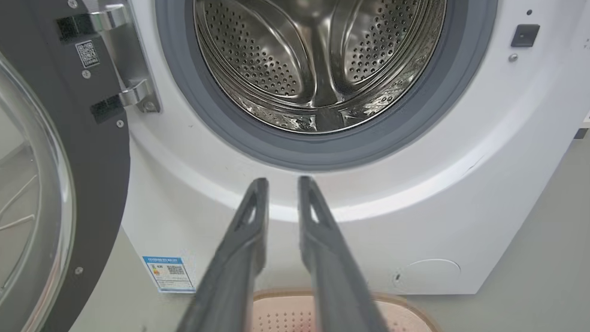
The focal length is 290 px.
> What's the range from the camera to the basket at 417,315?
About 405 millimetres.
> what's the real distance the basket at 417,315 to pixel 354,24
They're about 575 millimetres apart.
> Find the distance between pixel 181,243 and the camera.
Approximately 471 millimetres.
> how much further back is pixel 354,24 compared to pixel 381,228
by 212 millimetres
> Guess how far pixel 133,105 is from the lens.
I'd estimate 343 millimetres.
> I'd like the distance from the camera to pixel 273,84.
That's 738 millimetres.
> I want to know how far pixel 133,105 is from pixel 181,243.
Approximately 236 millimetres.
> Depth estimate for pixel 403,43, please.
674 millimetres, roughly.
